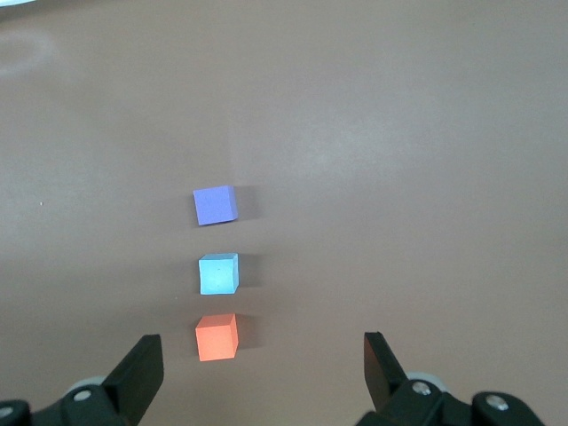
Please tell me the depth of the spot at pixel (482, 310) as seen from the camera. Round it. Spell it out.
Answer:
sixty-five centimetres
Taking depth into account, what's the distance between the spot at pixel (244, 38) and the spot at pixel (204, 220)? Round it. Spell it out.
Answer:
thirty-four centimetres
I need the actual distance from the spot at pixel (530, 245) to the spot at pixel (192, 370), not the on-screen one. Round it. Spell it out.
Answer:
sixty-nine centimetres
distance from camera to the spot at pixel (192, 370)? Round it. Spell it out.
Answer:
sixty-seven centimetres
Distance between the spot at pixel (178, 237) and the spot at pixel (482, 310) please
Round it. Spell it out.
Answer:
sixty centimetres
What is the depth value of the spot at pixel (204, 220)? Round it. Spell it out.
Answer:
fifty-eight centimetres
